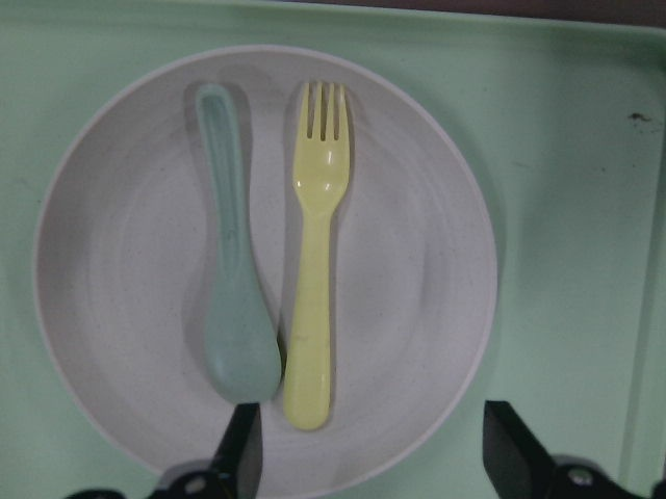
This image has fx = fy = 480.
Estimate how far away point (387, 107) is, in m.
0.207
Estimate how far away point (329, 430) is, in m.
0.240
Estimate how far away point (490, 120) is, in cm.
22.8
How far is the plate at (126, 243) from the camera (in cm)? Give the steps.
Actual size: about 19.5 cm
Edges: (42, 216), (492, 321)
Size in pixels = sqrt((492 - 42)^2 + (321 - 216)^2) = 462 px
Depth = focal length * actual size / size in pixels = 480 * 19.5 / 462 = 20.3 cm
